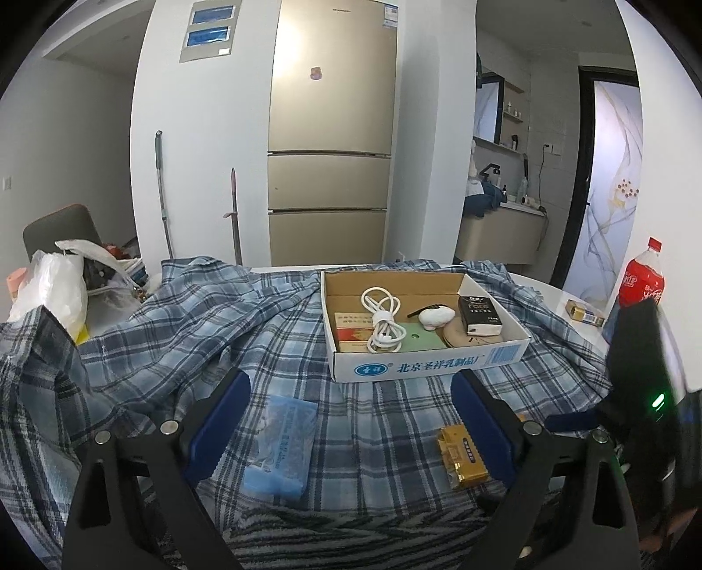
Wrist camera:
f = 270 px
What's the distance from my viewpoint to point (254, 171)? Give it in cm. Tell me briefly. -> The camera sees point (254, 171) at a depth of 137.7 cm.
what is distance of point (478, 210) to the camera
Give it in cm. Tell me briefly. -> In this image, the depth of point (478, 210) is roughly 134.7 cm.
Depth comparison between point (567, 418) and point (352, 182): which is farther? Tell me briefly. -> Of point (567, 418) and point (352, 182), the one sitting further away is point (352, 182).
